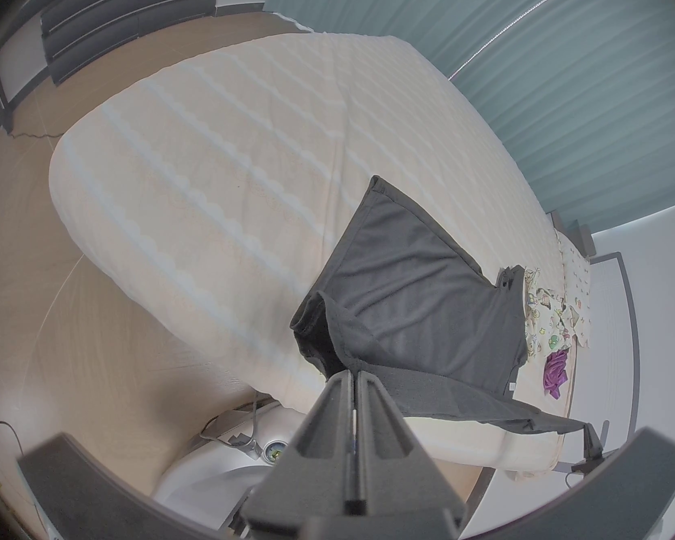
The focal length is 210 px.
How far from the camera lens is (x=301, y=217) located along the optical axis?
261 millimetres

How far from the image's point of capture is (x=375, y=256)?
287 mm

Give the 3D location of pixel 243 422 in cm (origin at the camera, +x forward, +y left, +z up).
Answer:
(35.4, 19.7, -31.0)

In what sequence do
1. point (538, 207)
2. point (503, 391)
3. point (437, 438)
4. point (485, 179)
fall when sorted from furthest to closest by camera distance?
point (538, 207) > point (485, 179) > point (503, 391) > point (437, 438)

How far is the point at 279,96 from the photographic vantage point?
29.5cm

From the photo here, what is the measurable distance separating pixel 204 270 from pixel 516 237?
2.805ft

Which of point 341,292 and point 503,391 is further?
point 503,391

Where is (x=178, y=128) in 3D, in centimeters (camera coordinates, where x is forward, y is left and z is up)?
(21.1, 21.8, 18.9)

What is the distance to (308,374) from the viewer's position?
22.4 cm

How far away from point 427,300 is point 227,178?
1.084 feet

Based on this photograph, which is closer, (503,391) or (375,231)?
(375,231)

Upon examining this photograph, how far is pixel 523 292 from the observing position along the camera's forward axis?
52.2cm

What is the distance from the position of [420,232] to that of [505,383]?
42.5 centimetres

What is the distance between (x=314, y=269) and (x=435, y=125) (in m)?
0.57

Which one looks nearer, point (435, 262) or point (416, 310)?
point (416, 310)

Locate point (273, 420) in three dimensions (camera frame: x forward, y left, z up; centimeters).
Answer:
(35.8, 13.2, -30.0)

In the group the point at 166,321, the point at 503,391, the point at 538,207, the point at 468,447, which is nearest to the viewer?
the point at 166,321

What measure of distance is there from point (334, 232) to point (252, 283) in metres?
0.12

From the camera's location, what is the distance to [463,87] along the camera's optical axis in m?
0.96

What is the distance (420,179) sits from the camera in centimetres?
38.7

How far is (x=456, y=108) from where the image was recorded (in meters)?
0.64

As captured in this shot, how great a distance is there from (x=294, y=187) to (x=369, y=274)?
153 mm

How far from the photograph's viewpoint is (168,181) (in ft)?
0.65
